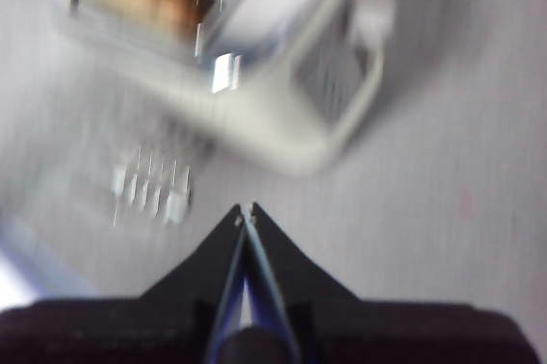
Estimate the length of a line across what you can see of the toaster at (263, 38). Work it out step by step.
True size ≈ 23.5 cm
Endpoints: (75, 38), (385, 38)
Size in the image = 385 - 75 = 310 px
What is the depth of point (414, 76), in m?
0.40
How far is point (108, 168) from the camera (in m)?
0.50
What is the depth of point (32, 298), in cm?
47.6
